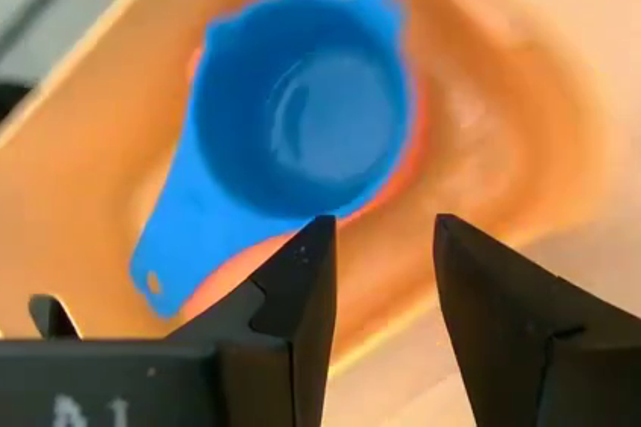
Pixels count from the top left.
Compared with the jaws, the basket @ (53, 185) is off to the left.
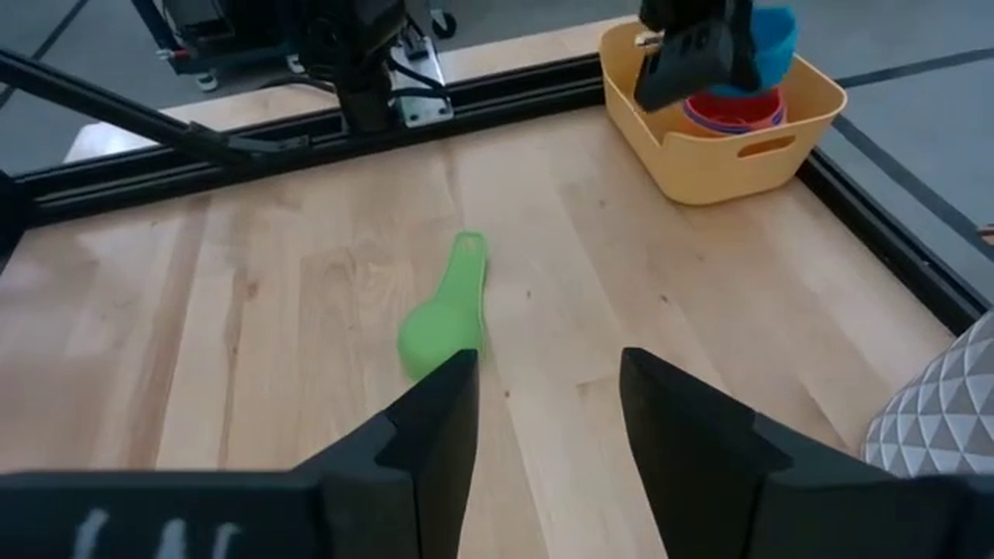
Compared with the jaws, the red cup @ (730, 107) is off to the right.
